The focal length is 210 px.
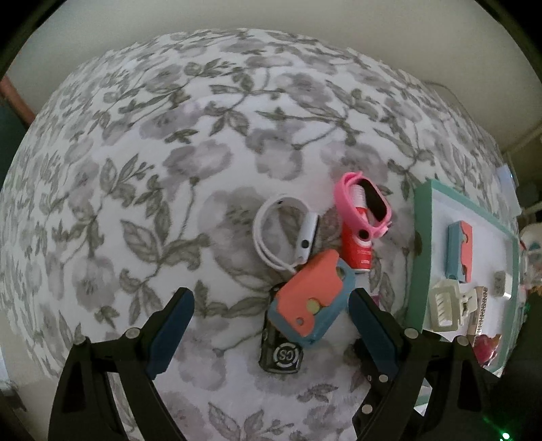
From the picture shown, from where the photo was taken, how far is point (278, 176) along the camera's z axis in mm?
184

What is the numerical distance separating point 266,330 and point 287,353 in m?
0.02

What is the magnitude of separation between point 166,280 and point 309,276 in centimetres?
11.7

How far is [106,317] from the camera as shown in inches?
5.69

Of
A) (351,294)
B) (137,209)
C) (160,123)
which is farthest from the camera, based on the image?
(160,123)

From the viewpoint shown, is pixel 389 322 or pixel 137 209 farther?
pixel 137 209

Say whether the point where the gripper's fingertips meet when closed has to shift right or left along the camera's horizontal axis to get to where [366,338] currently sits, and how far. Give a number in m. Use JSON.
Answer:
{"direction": "right", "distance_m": 0.048}

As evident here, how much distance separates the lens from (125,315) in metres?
0.15

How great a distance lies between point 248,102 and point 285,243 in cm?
16.4

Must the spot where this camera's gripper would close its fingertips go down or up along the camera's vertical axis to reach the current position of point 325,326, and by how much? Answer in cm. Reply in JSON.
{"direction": "down", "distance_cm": 2.6}

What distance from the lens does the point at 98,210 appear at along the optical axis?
6.57 inches

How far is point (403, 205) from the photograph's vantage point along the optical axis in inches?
7.35

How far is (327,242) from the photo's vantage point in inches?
6.84

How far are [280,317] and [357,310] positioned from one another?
0.04 metres

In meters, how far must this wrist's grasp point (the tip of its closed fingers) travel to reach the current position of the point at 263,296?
0.04

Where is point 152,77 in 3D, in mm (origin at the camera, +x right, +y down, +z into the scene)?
(-181, -240, 216)

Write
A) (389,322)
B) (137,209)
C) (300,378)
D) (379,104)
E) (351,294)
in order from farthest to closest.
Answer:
(379,104), (137,209), (300,378), (351,294), (389,322)

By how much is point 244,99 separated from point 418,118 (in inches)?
10.14

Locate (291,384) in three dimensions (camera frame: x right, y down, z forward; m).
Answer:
(0.019, 0.130, 0.144)

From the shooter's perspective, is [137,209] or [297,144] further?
[297,144]

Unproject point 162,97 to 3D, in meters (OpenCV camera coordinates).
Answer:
(-0.142, -0.179, 0.205)

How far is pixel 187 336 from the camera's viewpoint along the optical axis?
14.9cm

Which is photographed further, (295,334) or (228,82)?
(228,82)

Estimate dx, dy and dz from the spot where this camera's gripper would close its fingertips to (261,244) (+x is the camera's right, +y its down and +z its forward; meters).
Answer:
(-0.006, -0.027, 0.021)

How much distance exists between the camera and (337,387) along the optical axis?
0.14 meters

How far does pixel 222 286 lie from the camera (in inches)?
6.34

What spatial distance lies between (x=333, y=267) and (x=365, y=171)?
0.11 m
